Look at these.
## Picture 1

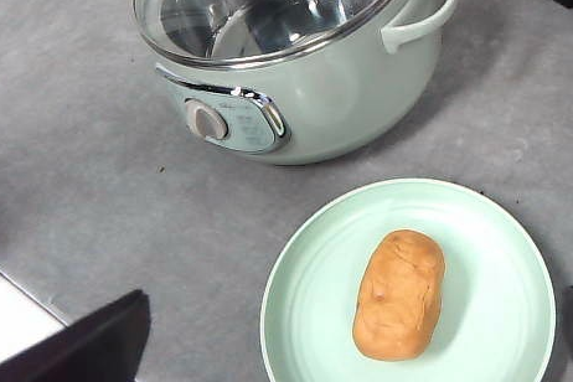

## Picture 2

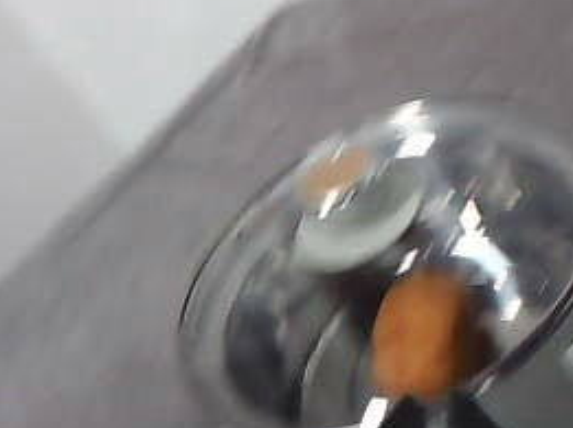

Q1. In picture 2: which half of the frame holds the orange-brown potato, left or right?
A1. right

